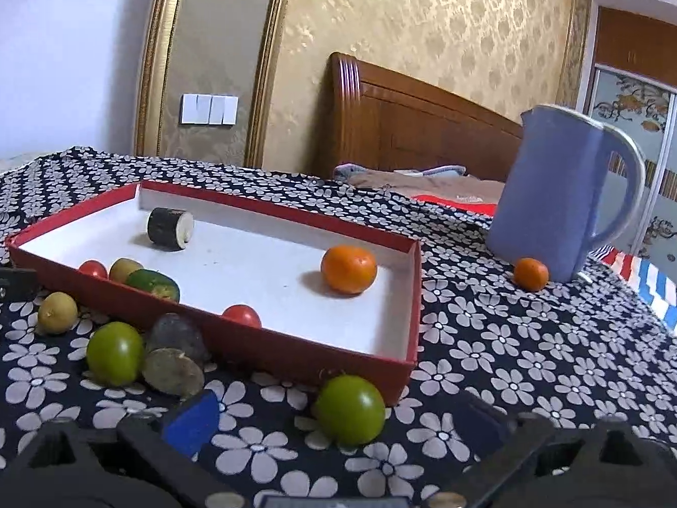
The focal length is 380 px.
<question>Which side of the tall blue jug, left or right in the camera view, faces away from the red tomato at (246, 315)?</question>
<answer>right</answer>
<question>If the tall blue jug were pushed directly away from the centre of the photo, which way would it move in the image, right or left?</question>
<answer>right</answer>
<question>Would nudging the red tomato at (246, 315) rightward in the camera's view give it more room from the small orange at (348, 267)?</question>
<answer>no</answer>
<question>With y pointing up, when moving the mouse from the tall blue jug to the red tomato at (246, 315), is the vertical offset negative or positive?</question>
<answer>negative</answer>
